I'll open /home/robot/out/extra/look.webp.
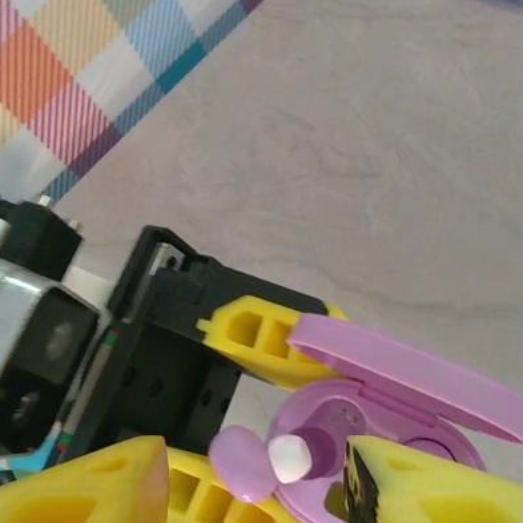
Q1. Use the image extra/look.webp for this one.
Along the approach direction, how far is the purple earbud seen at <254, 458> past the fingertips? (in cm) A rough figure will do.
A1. approx. 3 centimeters

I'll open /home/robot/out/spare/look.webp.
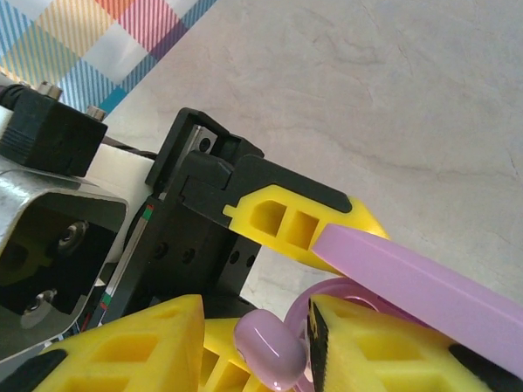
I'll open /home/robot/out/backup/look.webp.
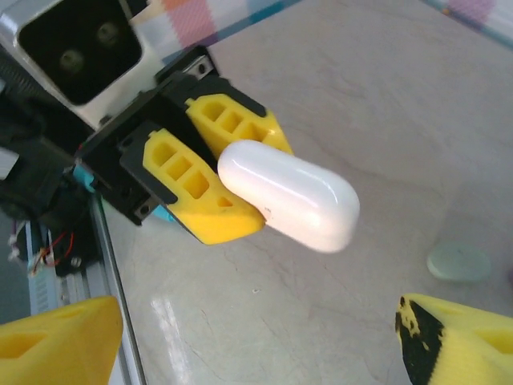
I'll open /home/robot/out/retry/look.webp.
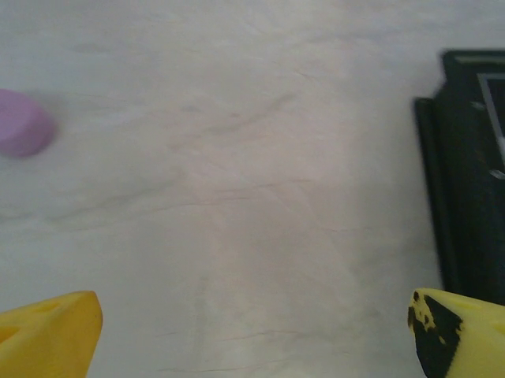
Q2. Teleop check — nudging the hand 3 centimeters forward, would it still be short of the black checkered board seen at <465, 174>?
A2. yes

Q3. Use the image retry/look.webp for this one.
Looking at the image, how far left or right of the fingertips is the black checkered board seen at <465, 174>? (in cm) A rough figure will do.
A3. right by 11 centimeters

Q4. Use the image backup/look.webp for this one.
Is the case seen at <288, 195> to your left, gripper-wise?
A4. no

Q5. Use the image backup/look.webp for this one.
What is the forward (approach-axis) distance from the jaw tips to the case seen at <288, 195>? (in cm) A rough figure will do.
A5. approx. 3 centimeters

